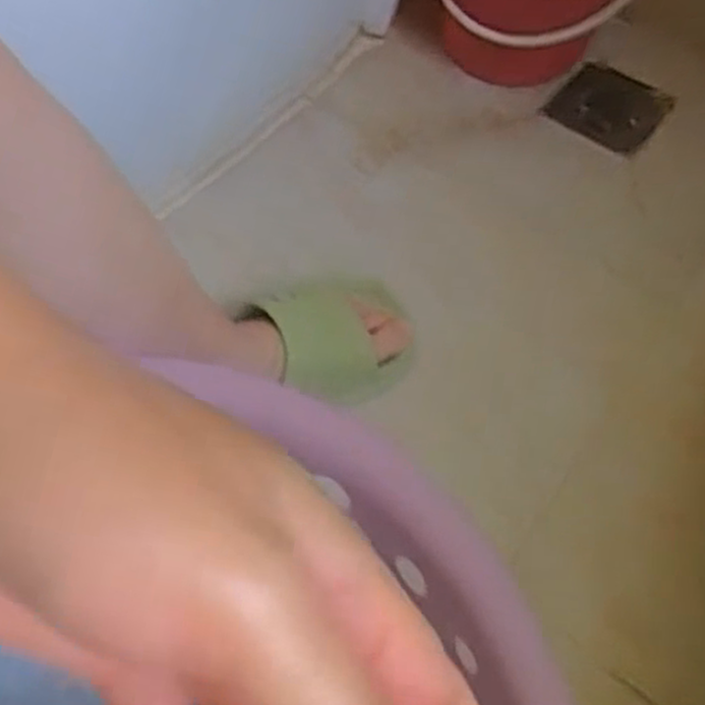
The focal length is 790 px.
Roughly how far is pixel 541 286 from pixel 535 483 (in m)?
0.197

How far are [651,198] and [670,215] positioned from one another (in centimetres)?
2.4

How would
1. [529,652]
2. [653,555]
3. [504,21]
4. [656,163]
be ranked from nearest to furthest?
[529,652]
[653,555]
[504,21]
[656,163]

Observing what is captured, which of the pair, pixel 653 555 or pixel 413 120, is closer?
pixel 653 555

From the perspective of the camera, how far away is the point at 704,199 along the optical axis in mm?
818

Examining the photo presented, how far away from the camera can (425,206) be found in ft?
2.566

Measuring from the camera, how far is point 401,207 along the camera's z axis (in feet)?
2.542

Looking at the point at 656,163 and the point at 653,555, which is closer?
the point at 653,555

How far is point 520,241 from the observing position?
792 mm

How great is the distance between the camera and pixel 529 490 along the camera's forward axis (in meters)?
0.678

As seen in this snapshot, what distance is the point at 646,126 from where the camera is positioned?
0.844 meters

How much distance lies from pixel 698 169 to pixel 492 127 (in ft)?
0.683

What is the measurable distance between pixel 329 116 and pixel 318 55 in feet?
0.202

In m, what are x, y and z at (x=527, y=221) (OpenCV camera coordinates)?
(0.172, -0.132, 0.803)

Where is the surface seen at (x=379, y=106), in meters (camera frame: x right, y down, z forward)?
(0.028, -0.255, 0.807)

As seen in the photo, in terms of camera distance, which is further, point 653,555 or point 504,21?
point 504,21

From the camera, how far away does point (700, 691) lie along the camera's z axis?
23.75 inches

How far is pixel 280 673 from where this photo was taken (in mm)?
121

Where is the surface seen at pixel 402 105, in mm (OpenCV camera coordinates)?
(51, -257, 815)

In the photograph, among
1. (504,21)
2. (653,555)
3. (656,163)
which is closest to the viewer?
(653,555)

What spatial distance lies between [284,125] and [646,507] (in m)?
0.479

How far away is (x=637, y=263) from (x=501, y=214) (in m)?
0.135

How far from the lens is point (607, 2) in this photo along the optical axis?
0.719 m
